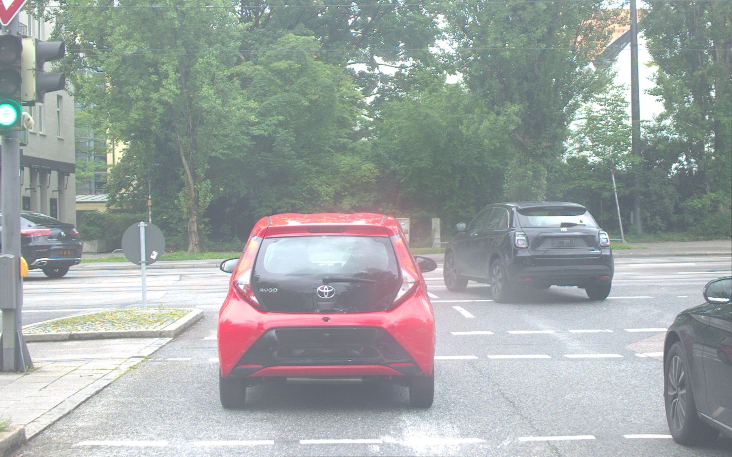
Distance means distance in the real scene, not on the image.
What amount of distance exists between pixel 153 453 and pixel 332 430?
1.41 metres

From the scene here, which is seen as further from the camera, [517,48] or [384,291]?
[517,48]

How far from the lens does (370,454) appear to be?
823 cm

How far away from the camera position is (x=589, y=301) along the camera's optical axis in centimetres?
1990

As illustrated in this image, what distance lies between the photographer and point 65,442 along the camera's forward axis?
27.6 ft

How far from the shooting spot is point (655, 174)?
50350 mm

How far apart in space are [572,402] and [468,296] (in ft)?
36.4

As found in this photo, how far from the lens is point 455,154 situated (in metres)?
49.9

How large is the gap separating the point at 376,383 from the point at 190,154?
40.6 meters

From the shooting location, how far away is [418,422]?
9.22 meters

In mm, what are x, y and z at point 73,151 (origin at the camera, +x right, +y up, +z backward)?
(-15301, 3781, -68797)

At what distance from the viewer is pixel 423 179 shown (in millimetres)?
50126

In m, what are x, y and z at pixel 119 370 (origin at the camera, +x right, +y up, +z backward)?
(-2.24, -1.34, -12.03)

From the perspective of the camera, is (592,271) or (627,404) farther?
(592,271)

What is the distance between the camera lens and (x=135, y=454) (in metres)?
8.01

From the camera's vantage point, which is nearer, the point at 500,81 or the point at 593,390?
the point at 593,390

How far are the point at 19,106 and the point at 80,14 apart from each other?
10.5 m

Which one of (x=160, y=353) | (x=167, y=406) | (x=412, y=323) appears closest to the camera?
(x=412, y=323)

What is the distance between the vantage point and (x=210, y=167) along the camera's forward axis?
143 ft

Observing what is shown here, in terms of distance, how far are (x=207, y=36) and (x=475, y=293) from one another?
21842 mm

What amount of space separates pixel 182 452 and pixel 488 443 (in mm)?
1973

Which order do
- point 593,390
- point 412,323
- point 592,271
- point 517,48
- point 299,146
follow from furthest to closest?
point 299,146 > point 517,48 > point 592,271 > point 593,390 > point 412,323

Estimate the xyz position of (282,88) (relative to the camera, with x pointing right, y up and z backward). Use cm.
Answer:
(-318, 526, -5109)
